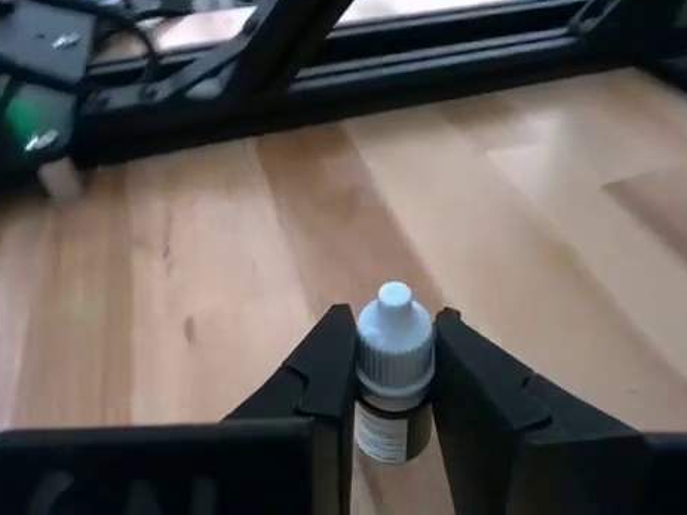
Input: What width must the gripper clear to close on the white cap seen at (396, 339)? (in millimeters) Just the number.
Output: 14
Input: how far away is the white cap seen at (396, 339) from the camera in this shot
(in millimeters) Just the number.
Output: 87
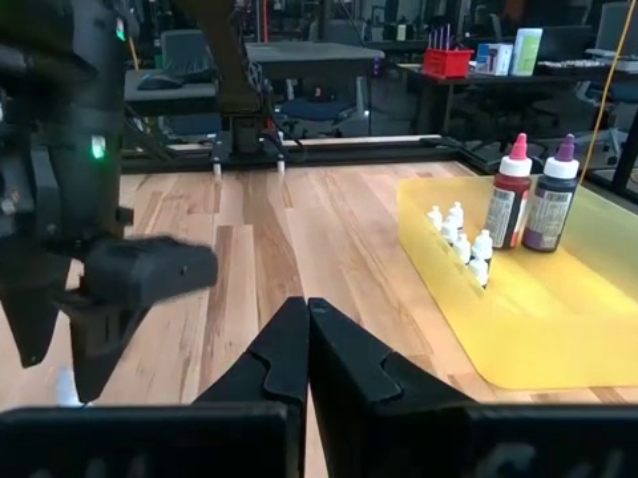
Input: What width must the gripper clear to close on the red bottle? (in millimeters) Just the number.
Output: 36
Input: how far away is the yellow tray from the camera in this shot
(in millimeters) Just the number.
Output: 264
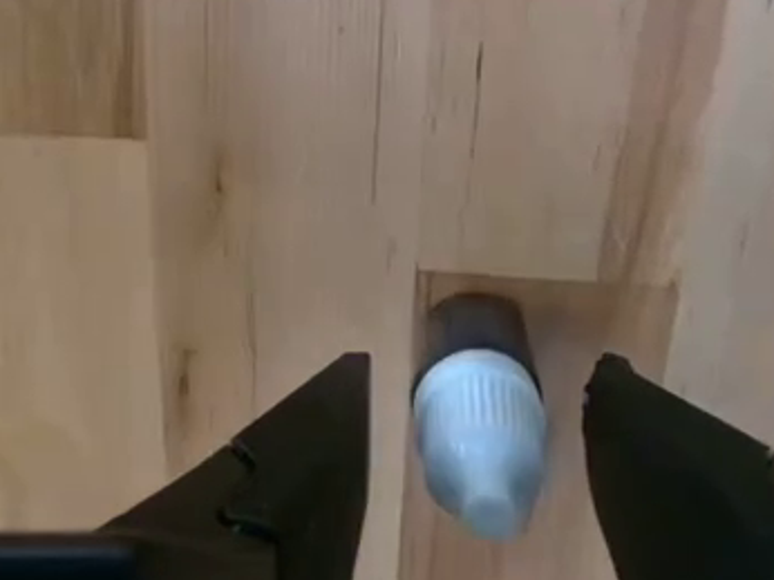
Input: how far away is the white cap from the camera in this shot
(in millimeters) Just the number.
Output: 88
